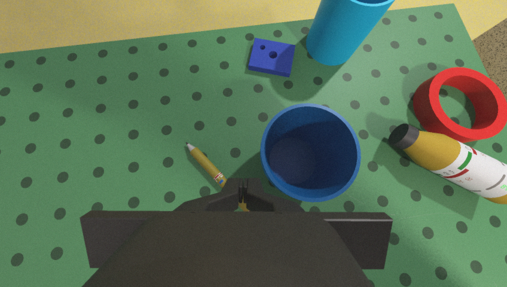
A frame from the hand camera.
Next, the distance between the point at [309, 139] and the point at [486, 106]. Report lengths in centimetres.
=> 25.1
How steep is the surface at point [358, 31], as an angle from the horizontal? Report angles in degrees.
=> 90
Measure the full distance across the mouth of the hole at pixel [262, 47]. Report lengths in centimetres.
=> 0.8
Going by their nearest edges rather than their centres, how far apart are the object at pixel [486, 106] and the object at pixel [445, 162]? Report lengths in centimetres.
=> 1.3
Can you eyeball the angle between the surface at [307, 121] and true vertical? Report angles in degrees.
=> 7
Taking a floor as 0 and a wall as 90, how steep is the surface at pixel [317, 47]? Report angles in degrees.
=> 90
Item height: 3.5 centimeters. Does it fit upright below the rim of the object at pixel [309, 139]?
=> Yes.
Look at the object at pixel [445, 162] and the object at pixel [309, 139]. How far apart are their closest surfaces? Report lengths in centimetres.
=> 8.4
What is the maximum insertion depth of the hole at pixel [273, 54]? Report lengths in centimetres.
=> 0.9
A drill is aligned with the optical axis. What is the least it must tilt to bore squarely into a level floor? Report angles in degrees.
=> 13
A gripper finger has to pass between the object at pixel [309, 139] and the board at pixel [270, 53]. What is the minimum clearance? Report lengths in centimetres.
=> 8.5
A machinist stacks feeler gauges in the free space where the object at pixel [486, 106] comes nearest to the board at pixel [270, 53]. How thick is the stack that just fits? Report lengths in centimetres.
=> 18.1
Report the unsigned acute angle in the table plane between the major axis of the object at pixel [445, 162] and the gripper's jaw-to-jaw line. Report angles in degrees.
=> 28
